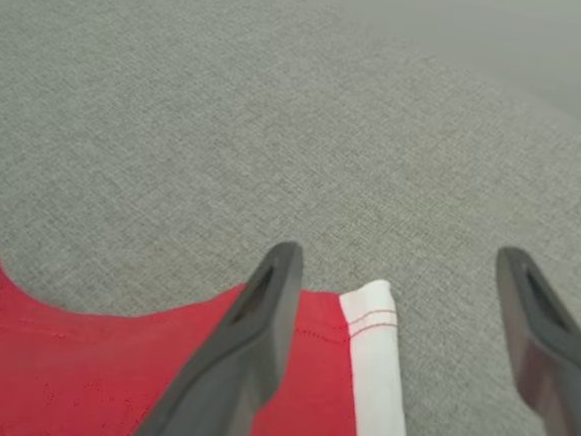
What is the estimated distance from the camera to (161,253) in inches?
7.75

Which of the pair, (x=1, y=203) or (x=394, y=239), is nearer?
(x=394, y=239)

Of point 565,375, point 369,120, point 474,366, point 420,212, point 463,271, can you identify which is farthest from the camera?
point 369,120

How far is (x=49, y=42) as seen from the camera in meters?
0.29

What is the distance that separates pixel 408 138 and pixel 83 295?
0.491 ft

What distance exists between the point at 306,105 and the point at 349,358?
13.9 cm

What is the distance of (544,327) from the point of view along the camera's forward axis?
0.08 metres

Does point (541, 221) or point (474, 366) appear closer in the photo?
point (474, 366)

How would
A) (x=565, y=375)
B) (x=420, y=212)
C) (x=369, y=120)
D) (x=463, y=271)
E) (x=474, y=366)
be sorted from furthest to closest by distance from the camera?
(x=369, y=120), (x=420, y=212), (x=463, y=271), (x=474, y=366), (x=565, y=375)

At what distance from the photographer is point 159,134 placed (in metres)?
0.24

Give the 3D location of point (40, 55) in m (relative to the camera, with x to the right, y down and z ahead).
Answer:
(-0.124, -0.083, 0.282)

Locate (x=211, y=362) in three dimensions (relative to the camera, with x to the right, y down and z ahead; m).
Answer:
(-0.012, 0.022, 0.079)

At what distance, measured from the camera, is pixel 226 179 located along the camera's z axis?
0.22 meters

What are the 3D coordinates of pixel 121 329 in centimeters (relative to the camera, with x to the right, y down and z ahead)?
(-5.5, 3.7, 18.0)

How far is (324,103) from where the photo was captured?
0.25m

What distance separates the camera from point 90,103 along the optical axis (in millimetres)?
255

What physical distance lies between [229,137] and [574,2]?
1.337 feet

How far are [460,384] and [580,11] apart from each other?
1.480ft

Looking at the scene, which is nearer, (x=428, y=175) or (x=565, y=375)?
(x=565, y=375)

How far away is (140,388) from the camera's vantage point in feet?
0.53

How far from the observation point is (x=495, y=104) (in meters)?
0.26

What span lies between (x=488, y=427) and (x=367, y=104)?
0.548ft

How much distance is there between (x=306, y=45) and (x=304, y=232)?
0.448 feet
